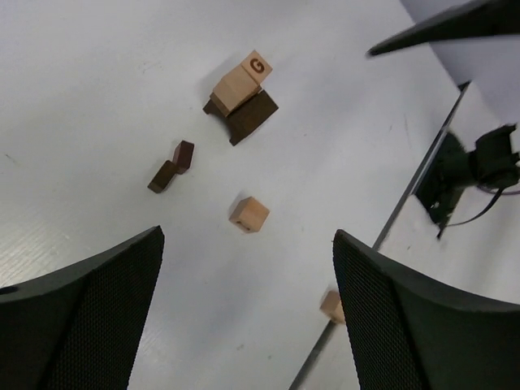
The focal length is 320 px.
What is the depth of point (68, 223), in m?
0.299
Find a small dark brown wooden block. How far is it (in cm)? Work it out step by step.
Position in the image: (183, 154)
Edges: (179, 173), (186, 141)
Size in pixels = √((186 − 179)² + (173 − 141)²) = 33 px
True size ≈ 3.5 cm
Distance from the camera = focal length × true size / size in pixels = 320 × 3.5 / 33 = 33.9 cm
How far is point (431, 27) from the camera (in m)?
0.190
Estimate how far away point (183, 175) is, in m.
0.362
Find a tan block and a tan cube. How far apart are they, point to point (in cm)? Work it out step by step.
Tan block: pixel (255, 65), depth ≈ 34.9 cm
Tan cube: pixel (249, 214), depth ≈ 36.0 cm
Difference across the image ≈ 16.5 cm
Depth difference = 36.0 − 34.9 = 1.1 cm
Total distance = √(difference across the image² + depth difference²) = √(16.5² + 1.1²) = 16.5 cm
